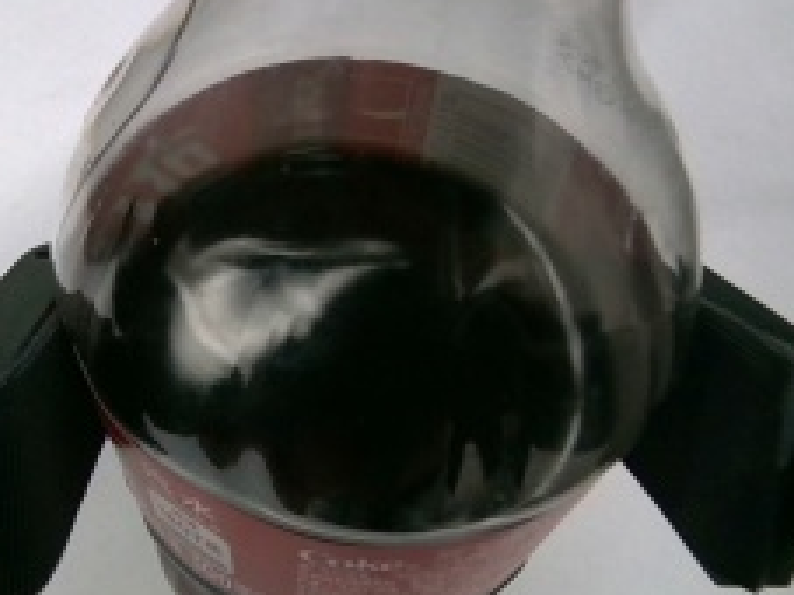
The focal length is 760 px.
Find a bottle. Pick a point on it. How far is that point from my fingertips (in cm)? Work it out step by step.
Where the fingertips would meet: pixel (358, 327), depth ≈ 11.4 cm
Bottle: pixel (379, 267), depth ≈ 6.5 cm
Forward = object depth - fingertip depth = 6.5 - 11.4 = -4.9 cm
Right of the fingertips ≈ -0.2 cm
Down from the fingertips ≈ -0.8 cm
Straight-line distance = √(forward² + right² + down²) = √((-4.9)² + (-0.2)² + (-0.8)²) = 5.0 cm
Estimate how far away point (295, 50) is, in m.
0.063
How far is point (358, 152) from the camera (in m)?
0.065
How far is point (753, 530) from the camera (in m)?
0.079
